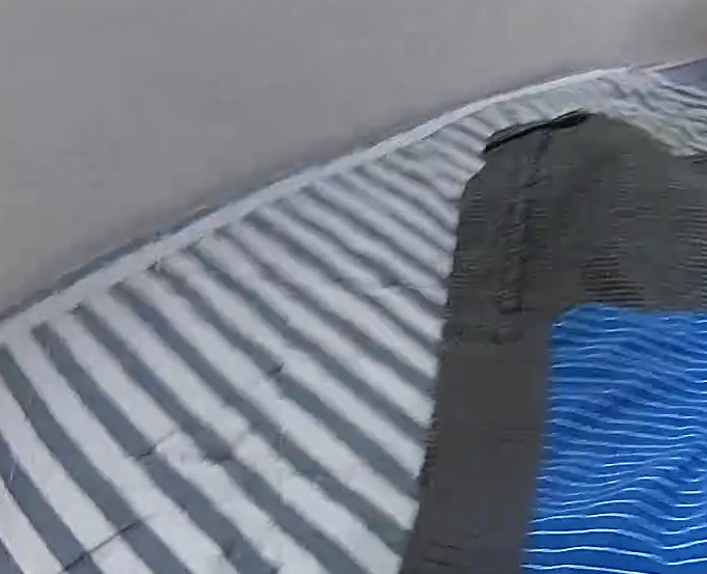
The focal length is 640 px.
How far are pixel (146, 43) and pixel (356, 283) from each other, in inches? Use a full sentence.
From pixel (146, 43) to pixel (356, 283) it is 6.0 inches.
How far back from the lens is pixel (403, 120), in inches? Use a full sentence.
The distance between the camera and pixel (403, 120) comes out to 17.4 inches.
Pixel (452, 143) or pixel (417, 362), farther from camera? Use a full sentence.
Looking at pixel (452, 143) and pixel (417, 362), the one further back is pixel (452, 143).
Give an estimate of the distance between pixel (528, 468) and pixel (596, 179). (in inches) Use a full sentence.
Pixel (596, 179) lies at a distance from pixel (528, 468) of about 6.6 inches.
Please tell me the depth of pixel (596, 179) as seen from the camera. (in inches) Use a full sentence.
In this image, the depth of pixel (596, 179) is roughly 11.0 inches.
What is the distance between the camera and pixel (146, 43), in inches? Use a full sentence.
Measured from the camera, pixel (146, 43) is 10.6 inches away.
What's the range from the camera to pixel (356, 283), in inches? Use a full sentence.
The distance from the camera to pixel (356, 283) is 11.8 inches.
